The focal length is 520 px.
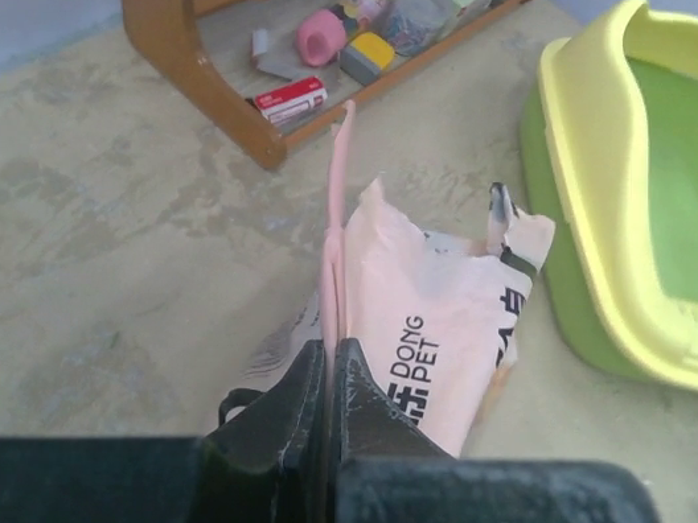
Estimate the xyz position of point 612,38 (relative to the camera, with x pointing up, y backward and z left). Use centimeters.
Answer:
(18.5, -42.1, -22.0)

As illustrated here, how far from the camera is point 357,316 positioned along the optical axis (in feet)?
0.53

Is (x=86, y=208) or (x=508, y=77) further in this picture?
(x=508, y=77)

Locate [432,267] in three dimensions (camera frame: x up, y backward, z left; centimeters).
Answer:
(-0.2, -20.1, -3.3)

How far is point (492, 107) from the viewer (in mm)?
568

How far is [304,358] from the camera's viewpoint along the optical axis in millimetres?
130

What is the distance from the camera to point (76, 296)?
1.144 feet

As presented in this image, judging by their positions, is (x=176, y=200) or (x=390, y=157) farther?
(x=390, y=157)

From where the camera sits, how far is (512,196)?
510mm

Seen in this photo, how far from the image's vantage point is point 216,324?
366 mm

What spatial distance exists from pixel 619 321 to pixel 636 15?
0.28 m

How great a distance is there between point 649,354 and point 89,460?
1.313 ft

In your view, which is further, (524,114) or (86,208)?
(524,114)

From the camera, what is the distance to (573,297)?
41.2 centimetres

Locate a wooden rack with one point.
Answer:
[196, 1]

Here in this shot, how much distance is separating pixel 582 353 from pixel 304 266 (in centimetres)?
24.3

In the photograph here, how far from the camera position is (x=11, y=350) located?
0.32 m

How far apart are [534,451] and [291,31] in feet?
1.46
